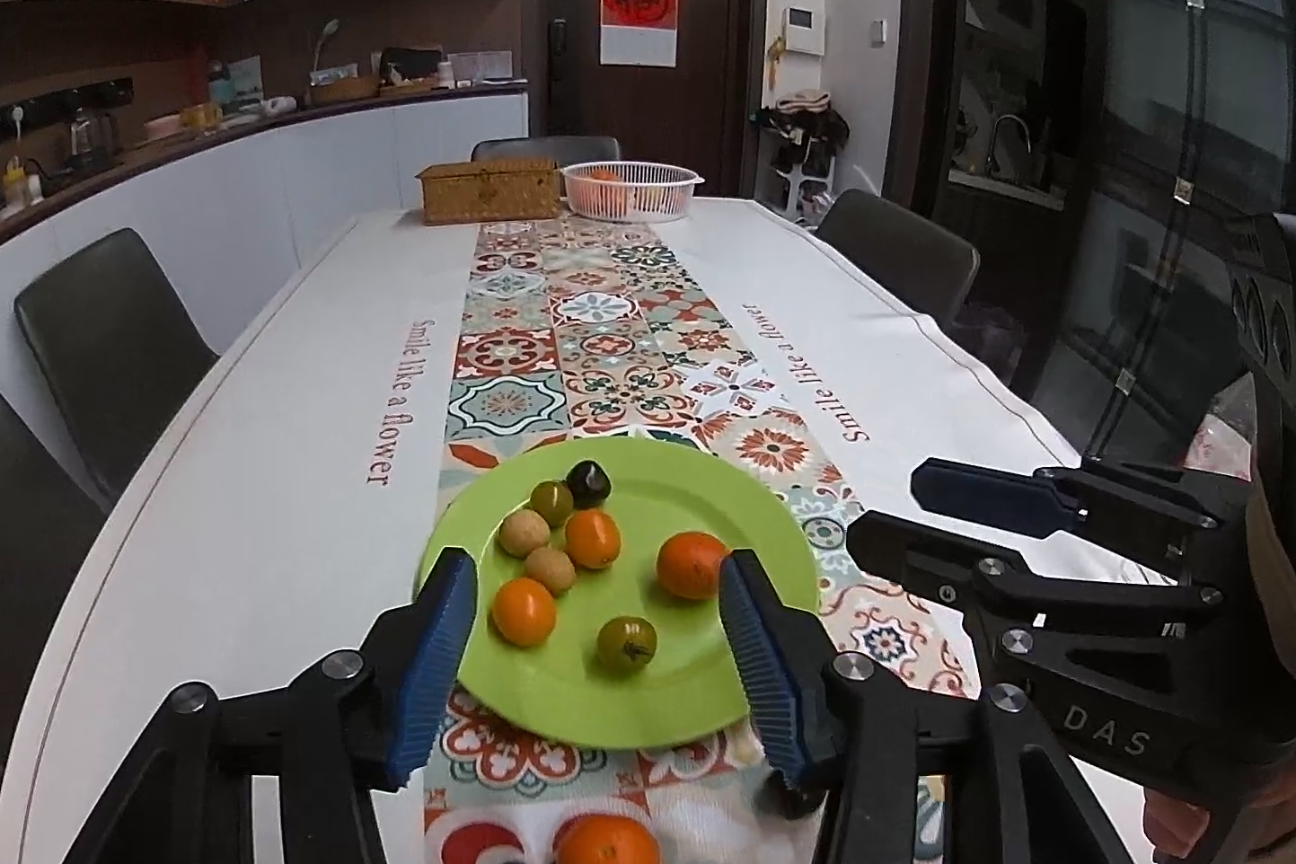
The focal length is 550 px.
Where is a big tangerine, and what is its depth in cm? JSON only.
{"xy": [691, 565], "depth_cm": 26.9}
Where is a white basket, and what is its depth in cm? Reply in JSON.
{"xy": [630, 188], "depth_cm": 87.3}
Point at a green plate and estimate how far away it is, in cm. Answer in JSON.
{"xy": [693, 493], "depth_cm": 34.4}
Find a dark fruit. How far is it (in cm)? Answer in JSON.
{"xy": [587, 481], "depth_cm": 33.0}
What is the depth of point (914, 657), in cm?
24.8
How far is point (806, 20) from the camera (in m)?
1.730
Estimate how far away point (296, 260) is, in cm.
168.5
